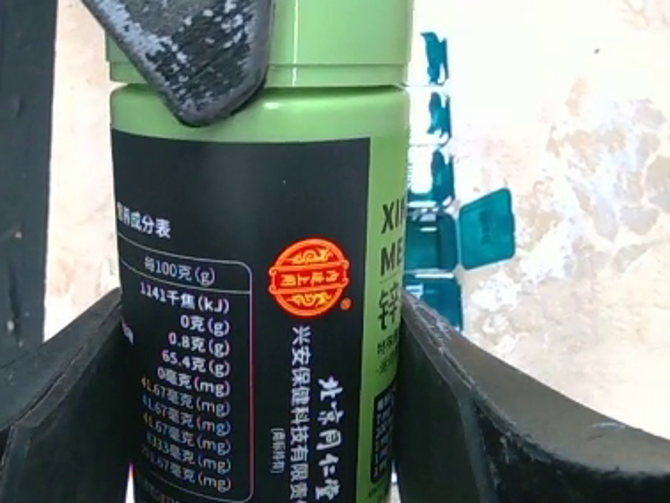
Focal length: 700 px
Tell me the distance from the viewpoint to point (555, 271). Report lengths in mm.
331
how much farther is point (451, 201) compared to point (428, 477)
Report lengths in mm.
220
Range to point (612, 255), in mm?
333
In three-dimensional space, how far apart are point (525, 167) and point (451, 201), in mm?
40
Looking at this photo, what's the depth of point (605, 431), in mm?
81
